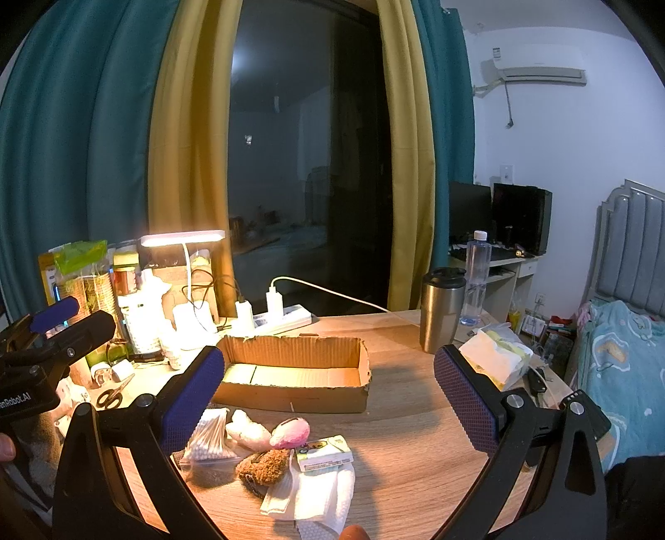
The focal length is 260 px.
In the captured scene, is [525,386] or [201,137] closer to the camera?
[525,386]

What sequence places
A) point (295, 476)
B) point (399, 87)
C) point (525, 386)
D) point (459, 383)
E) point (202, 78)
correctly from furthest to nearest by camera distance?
point (399, 87)
point (202, 78)
point (525, 386)
point (295, 476)
point (459, 383)

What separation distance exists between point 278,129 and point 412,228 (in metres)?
0.717

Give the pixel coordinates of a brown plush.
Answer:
[264,461]

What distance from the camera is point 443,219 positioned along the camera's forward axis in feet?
3.472

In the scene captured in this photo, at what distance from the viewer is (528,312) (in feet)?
5.228

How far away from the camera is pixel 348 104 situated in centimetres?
110.1

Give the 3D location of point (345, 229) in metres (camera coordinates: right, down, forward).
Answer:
(0.080, -0.203, 1.220)

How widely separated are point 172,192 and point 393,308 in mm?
965

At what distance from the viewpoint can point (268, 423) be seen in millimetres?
330

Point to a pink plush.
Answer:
(291,432)

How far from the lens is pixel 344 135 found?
3.729 feet

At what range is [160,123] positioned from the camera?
0.495m

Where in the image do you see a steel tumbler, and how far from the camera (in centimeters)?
[441, 310], 44.2 centimeters

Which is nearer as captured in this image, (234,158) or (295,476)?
(295,476)

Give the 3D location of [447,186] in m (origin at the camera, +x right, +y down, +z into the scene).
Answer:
(0.542, -0.387, 1.029)

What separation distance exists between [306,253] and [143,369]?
870mm

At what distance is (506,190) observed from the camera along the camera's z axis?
142.2cm

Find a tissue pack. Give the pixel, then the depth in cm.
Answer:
(495, 357), 35.5 cm

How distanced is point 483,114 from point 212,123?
7.035 ft

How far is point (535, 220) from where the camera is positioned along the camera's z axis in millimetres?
1247
